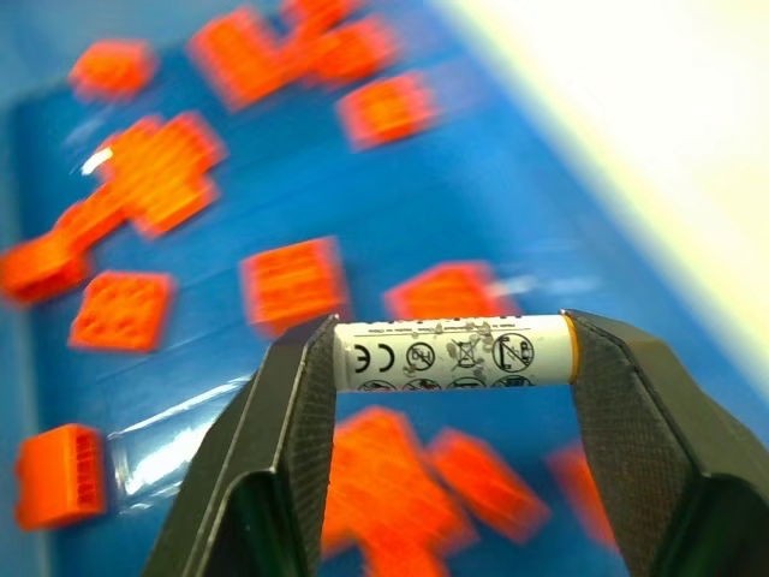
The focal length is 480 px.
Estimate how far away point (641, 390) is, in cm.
6.8
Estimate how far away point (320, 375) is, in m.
0.082
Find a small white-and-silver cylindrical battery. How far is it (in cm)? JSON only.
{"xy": [495, 351], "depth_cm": 9.2}
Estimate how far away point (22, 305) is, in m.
0.200
